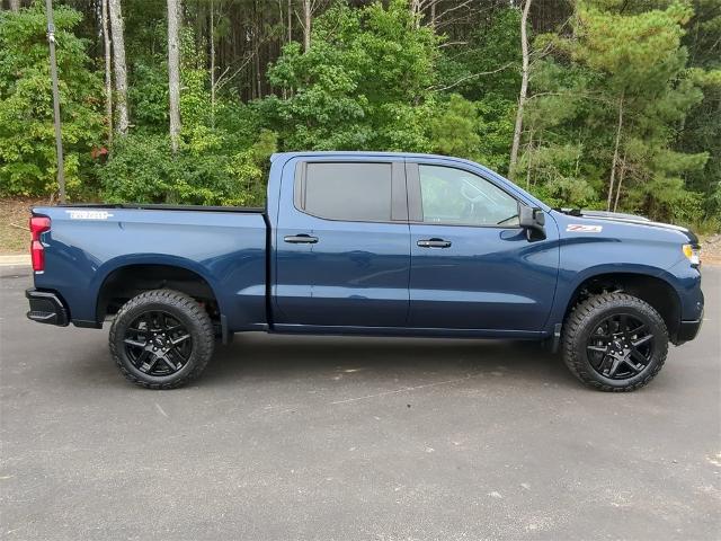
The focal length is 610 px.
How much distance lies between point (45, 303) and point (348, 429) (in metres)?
2.57

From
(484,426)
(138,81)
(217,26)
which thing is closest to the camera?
(484,426)

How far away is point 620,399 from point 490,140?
53.4 ft

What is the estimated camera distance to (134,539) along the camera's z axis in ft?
9.40

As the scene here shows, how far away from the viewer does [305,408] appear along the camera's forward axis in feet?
14.6

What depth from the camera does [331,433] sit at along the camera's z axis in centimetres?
403

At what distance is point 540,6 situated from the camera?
89.5 feet

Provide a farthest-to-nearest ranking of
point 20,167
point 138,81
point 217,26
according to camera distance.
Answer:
point 217,26
point 138,81
point 20,167

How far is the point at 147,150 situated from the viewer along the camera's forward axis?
641 inches

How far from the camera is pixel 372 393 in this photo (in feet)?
15.6

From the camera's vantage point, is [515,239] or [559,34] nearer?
[515,239]

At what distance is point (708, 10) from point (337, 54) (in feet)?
41.1

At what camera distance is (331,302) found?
476 cm

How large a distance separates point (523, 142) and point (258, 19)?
16211 millimetres

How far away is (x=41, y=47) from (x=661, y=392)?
1645cm

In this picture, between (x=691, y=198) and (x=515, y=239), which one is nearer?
(x=515, y=239)

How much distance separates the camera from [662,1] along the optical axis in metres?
17.5

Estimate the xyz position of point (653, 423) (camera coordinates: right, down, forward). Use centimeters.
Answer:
(205, 107, 429)

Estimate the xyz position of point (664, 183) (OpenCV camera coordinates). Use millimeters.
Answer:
(9004, -2589, 18172)

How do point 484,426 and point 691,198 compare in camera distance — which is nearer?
point 484,426

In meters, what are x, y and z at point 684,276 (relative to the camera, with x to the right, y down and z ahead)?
(2.51, 0.05, 4.74)

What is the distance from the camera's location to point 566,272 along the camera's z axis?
15.5 feet

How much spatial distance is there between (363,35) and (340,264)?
14.5 meters
